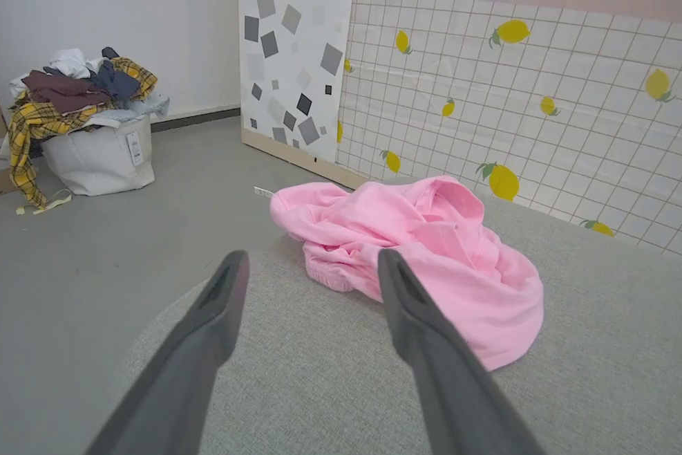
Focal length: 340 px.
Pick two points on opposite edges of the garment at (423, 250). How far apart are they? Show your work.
Actual size ≈ 25.4 cm
Opposite edges: (298, 186), (544, 312)
Size in pixels = √((544 - 298)² + (312 - 186)²) = 276 px
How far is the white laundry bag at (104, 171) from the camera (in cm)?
116.9
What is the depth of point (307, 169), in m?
1.387
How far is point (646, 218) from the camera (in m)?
0.725
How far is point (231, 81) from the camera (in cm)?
188.3
